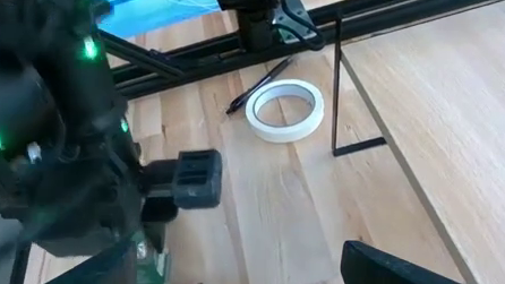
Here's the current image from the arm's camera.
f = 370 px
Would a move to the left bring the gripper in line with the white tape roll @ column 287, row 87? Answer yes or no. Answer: no
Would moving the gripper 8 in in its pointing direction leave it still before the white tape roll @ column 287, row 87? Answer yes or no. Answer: yes
